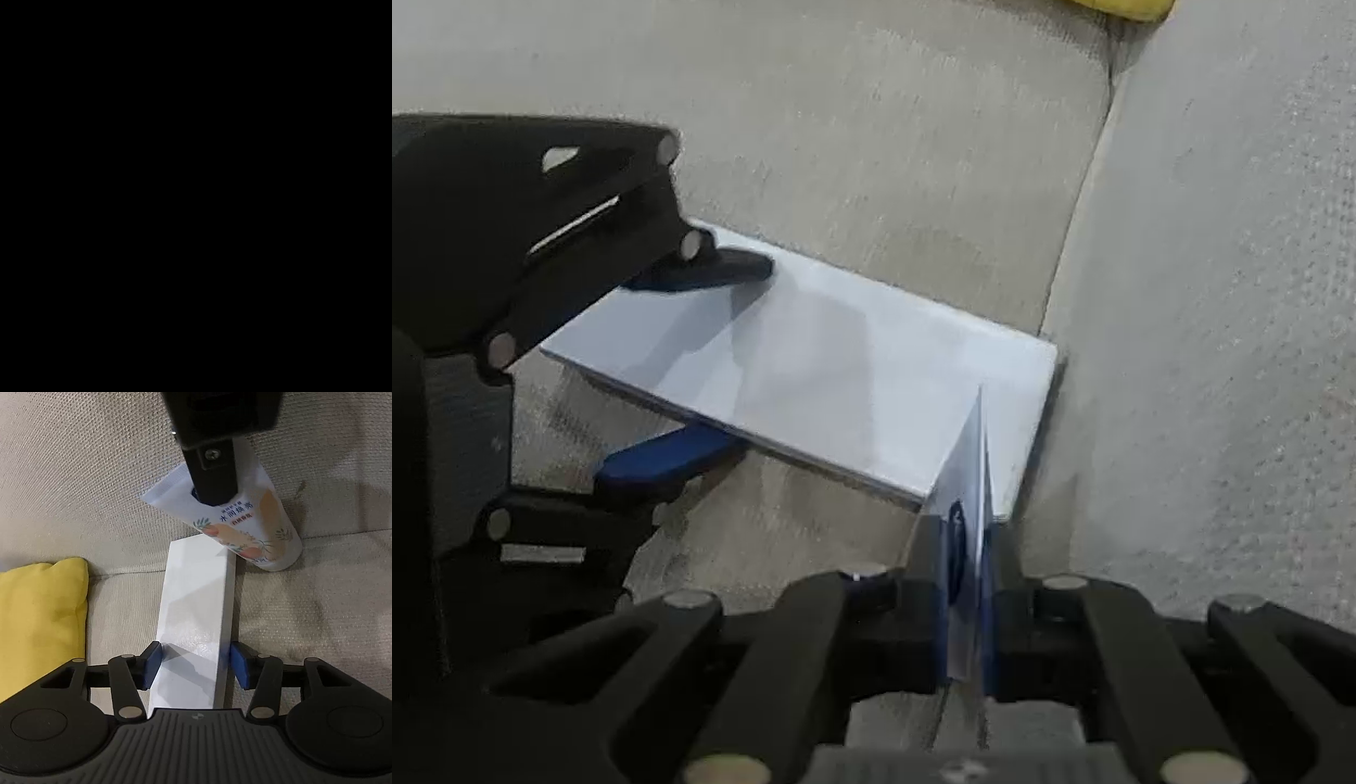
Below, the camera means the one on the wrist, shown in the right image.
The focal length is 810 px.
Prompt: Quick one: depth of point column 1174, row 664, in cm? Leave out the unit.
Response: 7.2

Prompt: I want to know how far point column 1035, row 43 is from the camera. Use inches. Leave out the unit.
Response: 11.5

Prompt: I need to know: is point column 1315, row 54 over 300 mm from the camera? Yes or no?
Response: no

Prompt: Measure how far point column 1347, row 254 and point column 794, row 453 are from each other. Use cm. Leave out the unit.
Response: 16.2

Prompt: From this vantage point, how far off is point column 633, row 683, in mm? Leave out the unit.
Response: 71

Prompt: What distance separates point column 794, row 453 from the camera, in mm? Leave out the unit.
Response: 236

